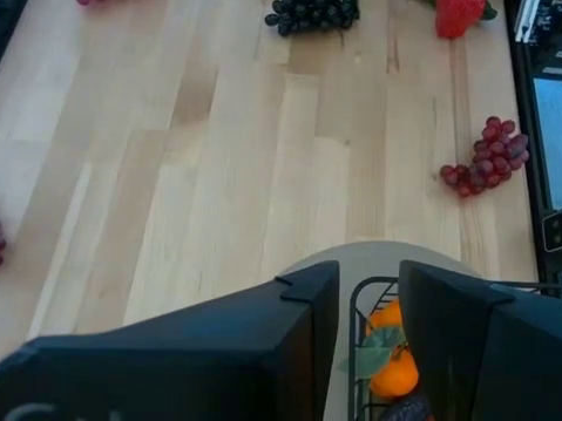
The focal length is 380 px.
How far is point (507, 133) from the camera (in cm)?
49.3
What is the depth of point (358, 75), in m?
0.552
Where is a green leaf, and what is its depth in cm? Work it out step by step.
Pixel: (373, 357)
Opposite edges: (356, 362), (387, 362)
Size in pixels = 387 − 356 = 31 px
True size ≈ 2.7 cm
Distance = focal length × true size ÷ size in pixels = 380 × 2.7 ÷ 31 = 33.1 cm
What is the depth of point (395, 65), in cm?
56.5
